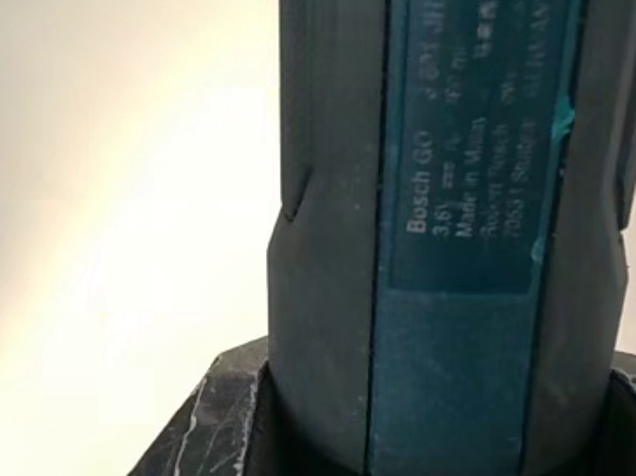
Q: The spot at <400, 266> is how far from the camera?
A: 0.060 metres or so.
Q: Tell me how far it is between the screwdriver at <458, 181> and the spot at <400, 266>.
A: About 0.009 metres apart.
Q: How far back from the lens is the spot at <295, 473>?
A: 0.074 metres from the camera.
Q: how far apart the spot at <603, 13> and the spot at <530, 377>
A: Somewhere around 0.032 metres.
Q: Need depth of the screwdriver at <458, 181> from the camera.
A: The screwdriver at <458, 181> sits about 0.058 metres away.
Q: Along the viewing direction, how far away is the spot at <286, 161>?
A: Looks like 0.067 metres.
